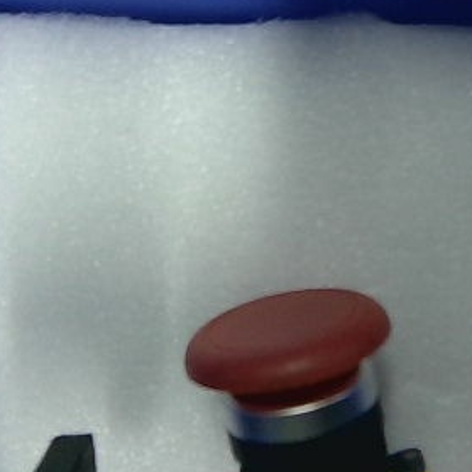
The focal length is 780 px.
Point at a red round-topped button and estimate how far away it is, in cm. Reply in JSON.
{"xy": [295, 347], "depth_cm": 14.6}
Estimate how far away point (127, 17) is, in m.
0.178
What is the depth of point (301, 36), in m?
0.175
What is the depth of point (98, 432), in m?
0.180
